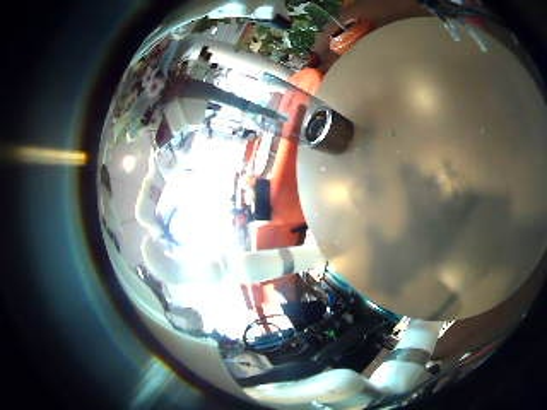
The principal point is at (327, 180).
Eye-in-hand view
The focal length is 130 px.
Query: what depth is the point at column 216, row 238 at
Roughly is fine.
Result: 311 cm.
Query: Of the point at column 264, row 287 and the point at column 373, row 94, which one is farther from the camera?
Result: The point at column 264, row 287.
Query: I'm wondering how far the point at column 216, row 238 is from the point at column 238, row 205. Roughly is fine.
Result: 142 cm.
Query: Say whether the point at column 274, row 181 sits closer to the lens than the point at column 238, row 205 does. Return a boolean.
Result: True
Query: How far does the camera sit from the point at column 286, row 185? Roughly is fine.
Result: 102 cm.
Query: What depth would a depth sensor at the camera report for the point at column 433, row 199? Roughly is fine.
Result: 18 cm.
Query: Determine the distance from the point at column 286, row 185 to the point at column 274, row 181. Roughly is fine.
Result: 11 cm.
